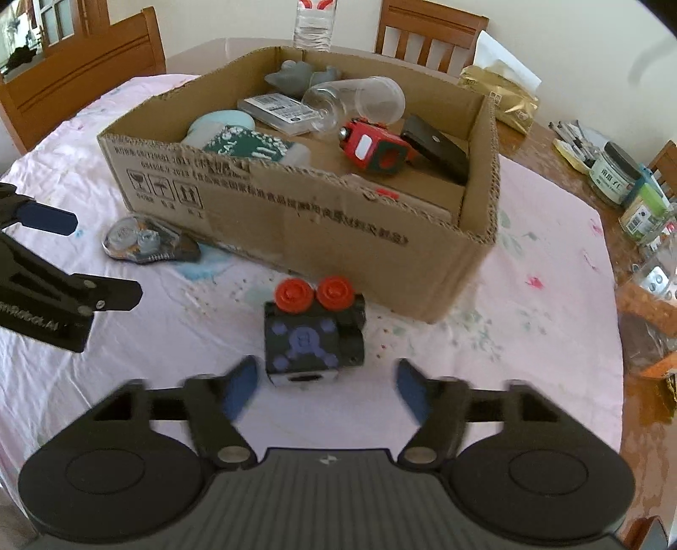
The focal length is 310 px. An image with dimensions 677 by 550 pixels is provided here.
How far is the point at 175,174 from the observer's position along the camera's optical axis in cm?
15.7

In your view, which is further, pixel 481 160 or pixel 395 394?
pixel 481 160

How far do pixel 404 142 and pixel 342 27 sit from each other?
1.16 metres

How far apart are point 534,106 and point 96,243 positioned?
1.798ft

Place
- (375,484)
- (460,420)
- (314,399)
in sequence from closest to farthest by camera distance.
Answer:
1. (375,484)
2. (460,420)
3. (314,399)

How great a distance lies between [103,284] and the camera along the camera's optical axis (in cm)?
13.0

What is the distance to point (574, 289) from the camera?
0.21 metres

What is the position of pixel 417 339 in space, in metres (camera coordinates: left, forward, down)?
(-0.052, 0.179, 0.028)

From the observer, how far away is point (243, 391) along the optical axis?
4.33 inches

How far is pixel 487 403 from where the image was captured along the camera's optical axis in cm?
7.9

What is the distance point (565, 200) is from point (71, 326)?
0.44 metres

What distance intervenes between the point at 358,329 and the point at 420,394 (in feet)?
0.20

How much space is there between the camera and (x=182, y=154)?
0.463 ft

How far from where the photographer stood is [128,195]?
0.642 ft

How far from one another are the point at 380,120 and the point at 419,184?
2.94 inches

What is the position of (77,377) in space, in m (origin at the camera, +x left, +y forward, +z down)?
(0.157, 0.144, 0.054)

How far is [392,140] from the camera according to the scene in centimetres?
19.9

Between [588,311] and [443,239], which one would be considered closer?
[443,239]

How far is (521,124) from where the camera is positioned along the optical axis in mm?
357

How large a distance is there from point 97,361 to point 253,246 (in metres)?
0.12

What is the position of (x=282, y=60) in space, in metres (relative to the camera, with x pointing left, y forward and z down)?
(0.055, 0.295, -0.270)

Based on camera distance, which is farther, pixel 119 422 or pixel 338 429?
pixel 338 429

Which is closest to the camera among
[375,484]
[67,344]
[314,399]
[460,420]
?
[375,484]
